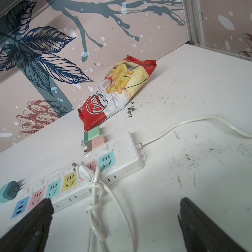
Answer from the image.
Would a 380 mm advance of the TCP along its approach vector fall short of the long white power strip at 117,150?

No.

